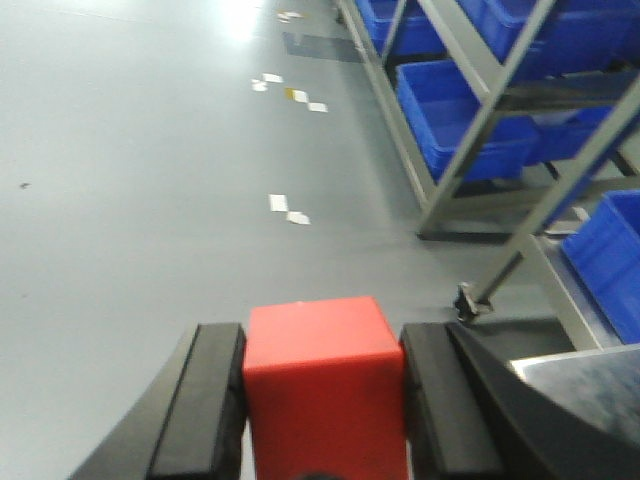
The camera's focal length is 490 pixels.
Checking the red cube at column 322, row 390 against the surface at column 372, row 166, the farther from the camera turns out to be the surface at column 372, row 166.
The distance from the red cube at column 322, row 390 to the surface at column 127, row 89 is one hundred seventy-five centimetres.
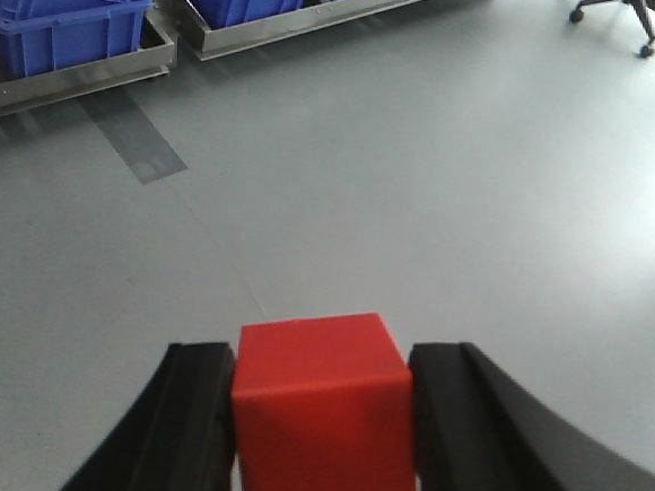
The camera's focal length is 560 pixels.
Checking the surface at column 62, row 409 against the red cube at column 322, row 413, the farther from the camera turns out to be the surface at column 62, row 409.
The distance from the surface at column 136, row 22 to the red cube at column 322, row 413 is one hundred forty-five centimetres.
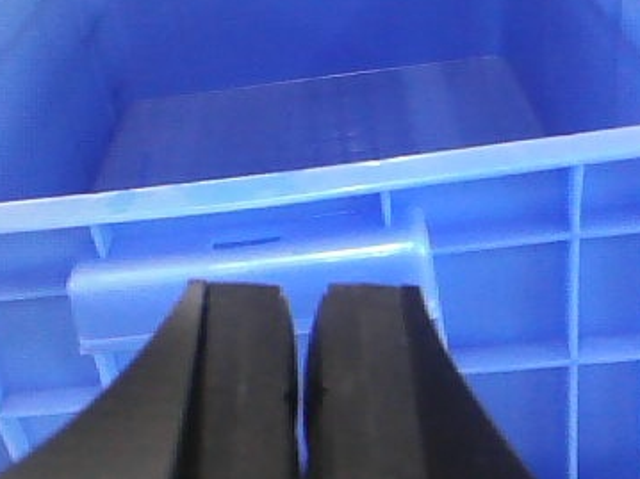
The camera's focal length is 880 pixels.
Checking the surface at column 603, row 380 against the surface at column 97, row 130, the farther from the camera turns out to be the surface at column 97, row 130.
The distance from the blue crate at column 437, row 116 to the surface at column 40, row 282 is thirty-seven centimetres.
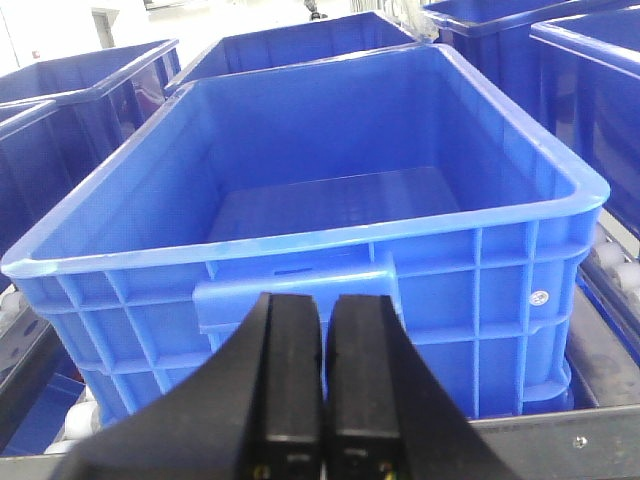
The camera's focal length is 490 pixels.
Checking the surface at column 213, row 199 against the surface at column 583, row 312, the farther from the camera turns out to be the surface at column 213, row 199.
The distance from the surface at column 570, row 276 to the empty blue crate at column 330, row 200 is thirty-seven centimetres.
